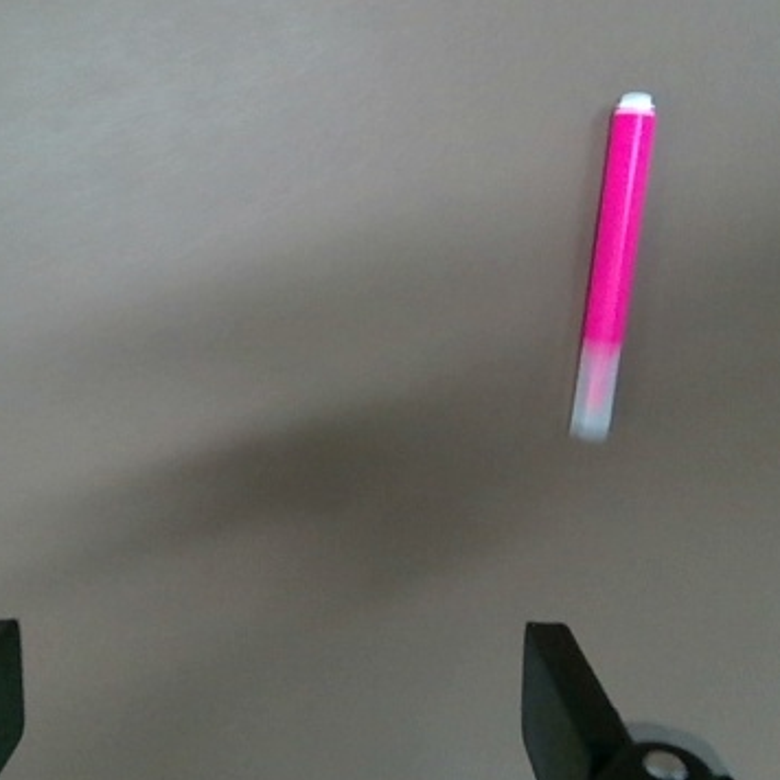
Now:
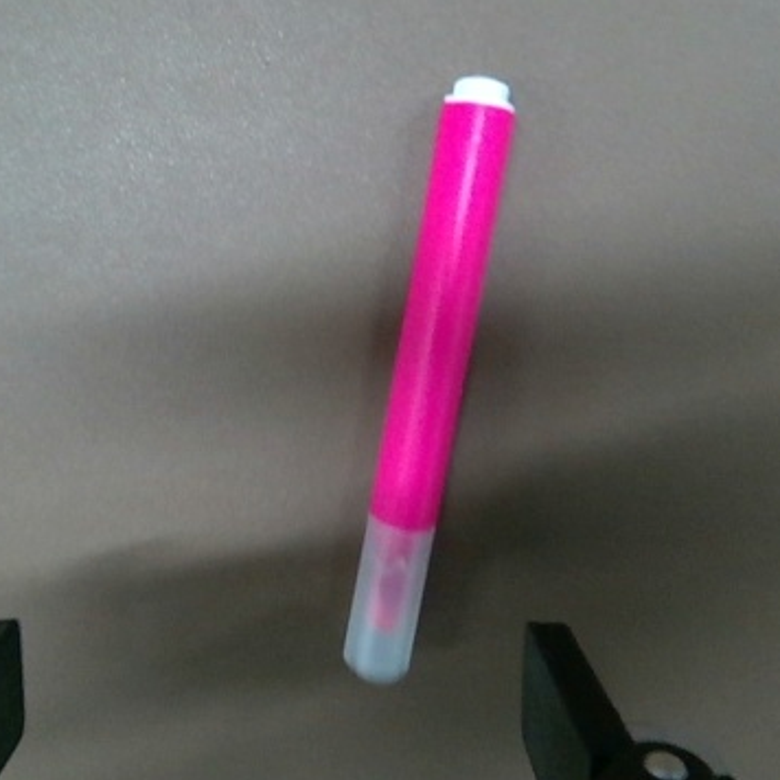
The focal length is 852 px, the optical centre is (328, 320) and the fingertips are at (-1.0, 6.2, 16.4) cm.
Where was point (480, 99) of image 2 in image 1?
[639, 110]
